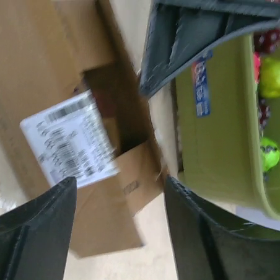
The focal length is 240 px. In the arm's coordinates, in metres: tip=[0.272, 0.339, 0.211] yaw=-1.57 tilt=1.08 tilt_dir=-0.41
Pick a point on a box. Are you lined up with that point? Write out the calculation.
Box: pixel (12, 74)
Spot straight below the gripper: (25, 174)
Error right in the image ≈ -0.045 m
Error up in the image ≈ 0.083 m
Image right, in the arm's axes = (cos(yaw), sin(yaw)) = (cos(-1.57), sin(-1.57)) = (0.001, -1.000)
Image up, in the arm's axes = (-sin(yaw), cos(yaw)) = (1.000, 0.001)
Move = error right × image right + error up × image up = -0.045 × (0.001, -1.000) + 0.083 × (1.000, 0.001) = (0.083, 0.045) m
New position = tip + move = (0.272, 0.339) + (0.083, 0.045) = (0.355, 0.384) m
Length of the move = √(0.083² + 0.045²) = 0.094 m
Lined up (within 0.02 m)? 0.094 ≥ 0.02, so no
